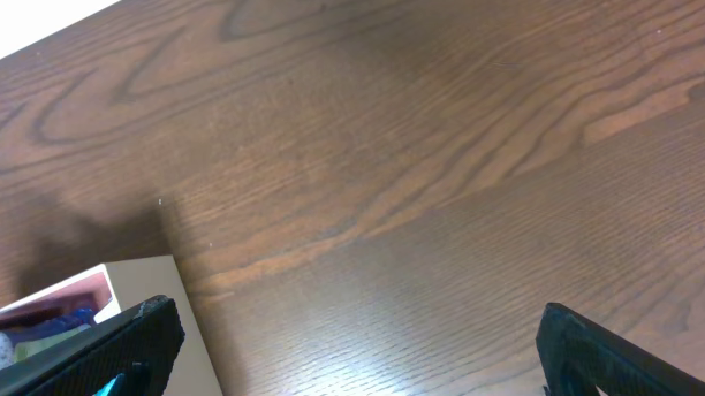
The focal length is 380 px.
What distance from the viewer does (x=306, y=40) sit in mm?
384

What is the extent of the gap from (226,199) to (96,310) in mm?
177

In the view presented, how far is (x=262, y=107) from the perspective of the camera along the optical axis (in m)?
0.384

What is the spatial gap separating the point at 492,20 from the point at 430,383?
13.89 inches

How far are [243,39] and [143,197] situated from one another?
197mm

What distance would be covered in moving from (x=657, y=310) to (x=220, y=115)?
1.477ft

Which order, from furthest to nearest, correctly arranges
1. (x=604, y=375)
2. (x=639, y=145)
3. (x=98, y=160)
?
1. (x=98, y=160)
2. (x=639, y=145)
3. (x=604, y=375)

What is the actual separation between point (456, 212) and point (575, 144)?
0.127m

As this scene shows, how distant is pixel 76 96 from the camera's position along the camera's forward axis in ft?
1.343

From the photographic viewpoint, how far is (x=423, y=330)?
347mm

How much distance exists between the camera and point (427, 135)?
0.361 meters

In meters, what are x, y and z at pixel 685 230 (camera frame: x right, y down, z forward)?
(0.296, 0.029, 0.328)

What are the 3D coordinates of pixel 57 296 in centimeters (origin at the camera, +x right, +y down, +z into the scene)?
(-26.1, 8.7, 32.8)

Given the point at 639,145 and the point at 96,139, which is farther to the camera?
the point at 96,139

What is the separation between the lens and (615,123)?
342mm

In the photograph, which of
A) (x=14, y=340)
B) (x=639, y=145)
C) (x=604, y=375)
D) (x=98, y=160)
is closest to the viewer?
(x=604, y=375)

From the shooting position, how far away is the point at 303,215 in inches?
14.54

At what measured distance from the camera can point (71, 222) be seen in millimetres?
398

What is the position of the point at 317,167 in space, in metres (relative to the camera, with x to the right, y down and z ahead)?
(-0.035, -0.030, 0.372)

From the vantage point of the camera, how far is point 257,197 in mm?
376

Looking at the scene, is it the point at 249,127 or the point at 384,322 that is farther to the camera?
the point at 249,127

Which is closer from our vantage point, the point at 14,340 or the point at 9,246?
the point at 14,340

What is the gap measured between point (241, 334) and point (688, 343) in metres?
0.402
